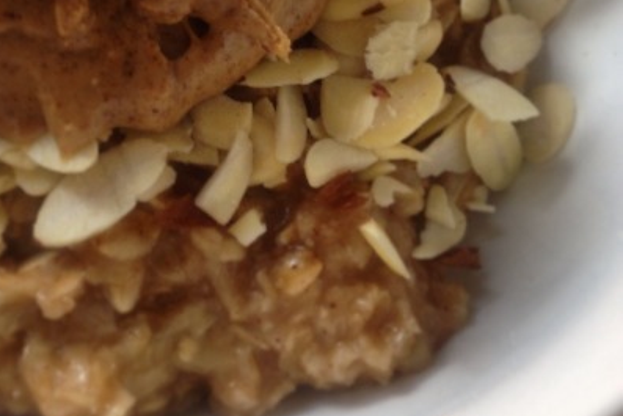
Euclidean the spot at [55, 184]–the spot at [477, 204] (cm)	6
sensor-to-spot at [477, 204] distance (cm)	23
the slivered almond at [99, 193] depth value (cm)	21
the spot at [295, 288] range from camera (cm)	21
